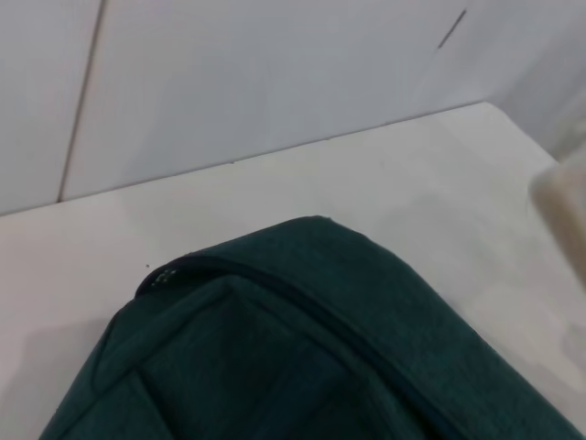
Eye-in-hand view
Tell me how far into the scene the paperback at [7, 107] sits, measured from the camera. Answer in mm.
Not in view

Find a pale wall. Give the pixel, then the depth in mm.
[275, 73], 425 millimetres

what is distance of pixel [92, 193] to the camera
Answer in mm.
402 millimetres

